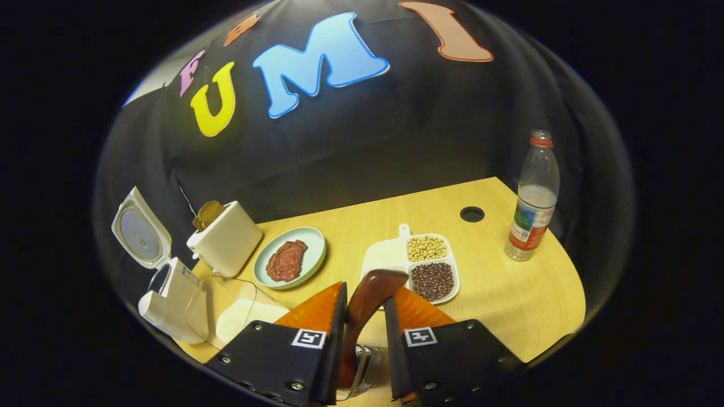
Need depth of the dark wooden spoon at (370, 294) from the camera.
approximately 4.0 inches
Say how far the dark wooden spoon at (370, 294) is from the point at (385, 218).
approximately 12.3 inches
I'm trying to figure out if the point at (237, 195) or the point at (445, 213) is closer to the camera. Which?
the point at (445, 213)
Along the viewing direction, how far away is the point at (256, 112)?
approximately 14.5 inches
